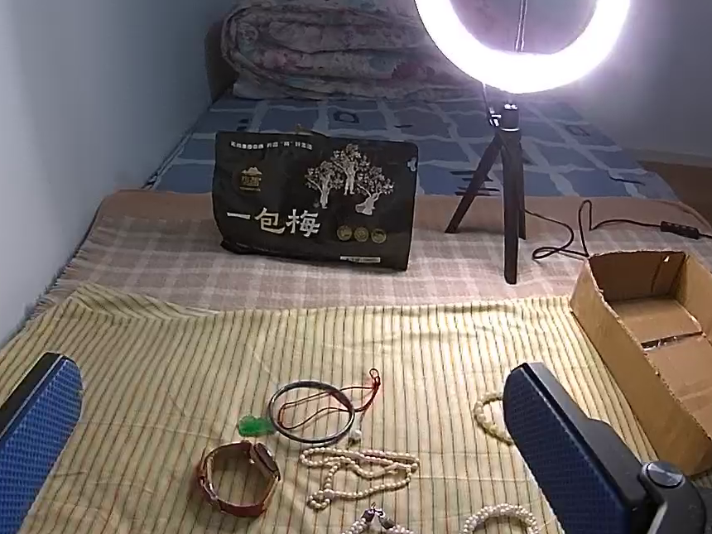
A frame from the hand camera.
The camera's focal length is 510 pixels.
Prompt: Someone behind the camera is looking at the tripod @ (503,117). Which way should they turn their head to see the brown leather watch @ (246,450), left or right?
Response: Left

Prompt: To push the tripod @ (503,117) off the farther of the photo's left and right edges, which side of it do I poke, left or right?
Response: Right

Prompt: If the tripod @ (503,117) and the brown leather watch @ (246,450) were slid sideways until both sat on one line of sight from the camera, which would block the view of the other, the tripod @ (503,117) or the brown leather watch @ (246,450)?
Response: The brown leather watch

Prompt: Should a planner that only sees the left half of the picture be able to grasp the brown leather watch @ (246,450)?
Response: Yes

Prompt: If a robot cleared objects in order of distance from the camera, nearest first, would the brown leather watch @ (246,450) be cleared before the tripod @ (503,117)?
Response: Yes

